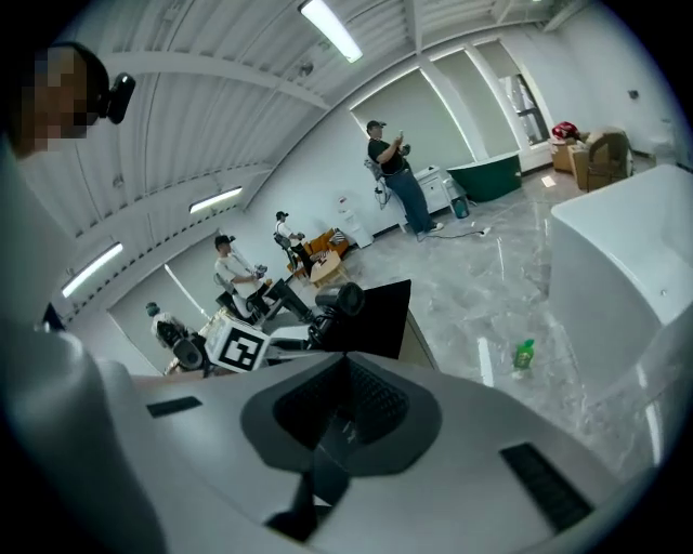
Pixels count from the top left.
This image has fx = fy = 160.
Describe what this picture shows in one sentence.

A fisheye view over a gripper shows a bright room with a shiny grey floor, where several people wearing caps stand or sit near the walls and furniture.

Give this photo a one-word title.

Workspace

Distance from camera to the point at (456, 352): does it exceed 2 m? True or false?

False.

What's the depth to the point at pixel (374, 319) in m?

0.39 m.

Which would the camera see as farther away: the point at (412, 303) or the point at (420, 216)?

The point at (420, 216).

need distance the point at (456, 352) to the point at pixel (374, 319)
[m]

0.88 m.

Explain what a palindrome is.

A palindrome is a word or phrase that reads the same forwards and backwards, such as "level".

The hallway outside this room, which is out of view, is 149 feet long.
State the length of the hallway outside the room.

149 feet

